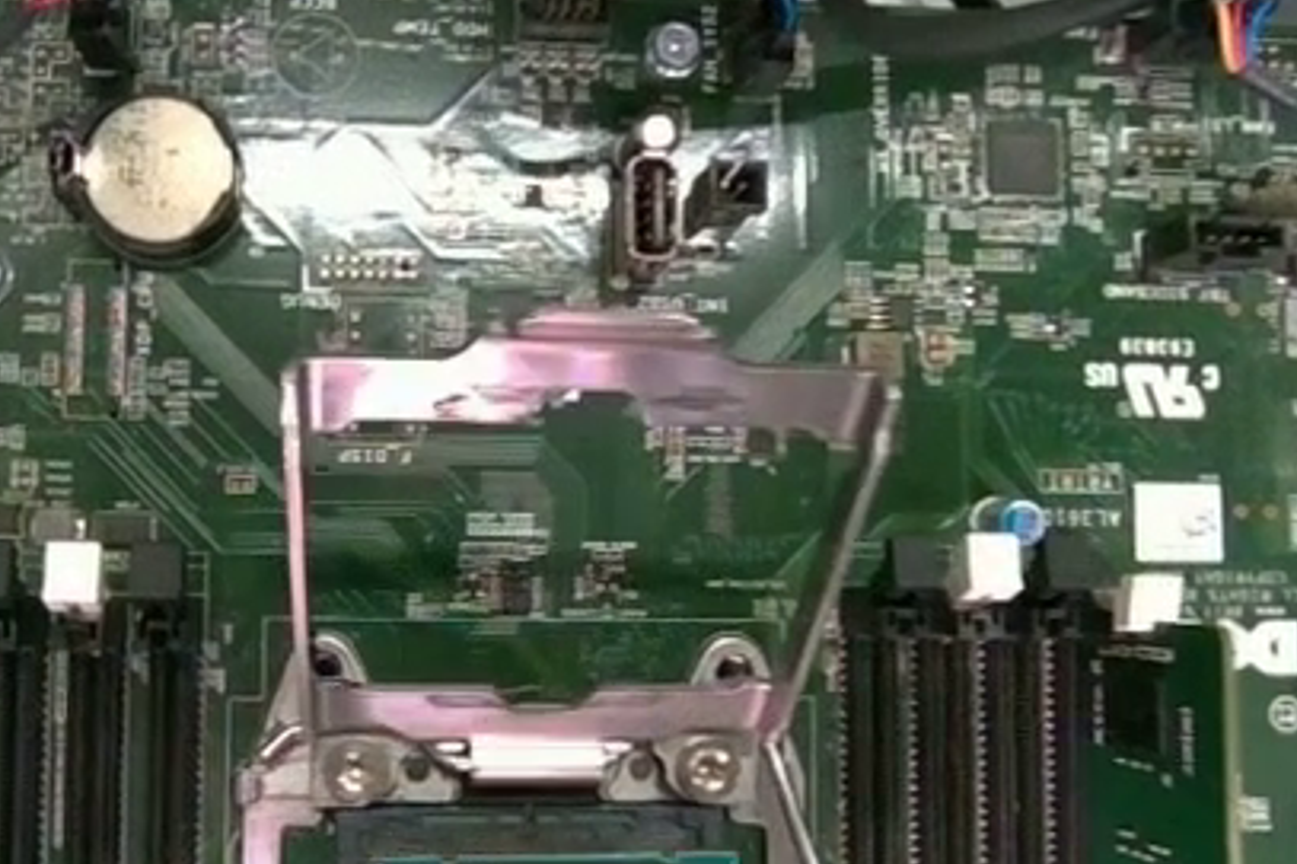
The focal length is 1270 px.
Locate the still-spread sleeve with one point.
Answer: Not in view
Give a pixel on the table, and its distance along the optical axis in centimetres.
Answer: Can't see any table
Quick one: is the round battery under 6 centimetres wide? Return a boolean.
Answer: True
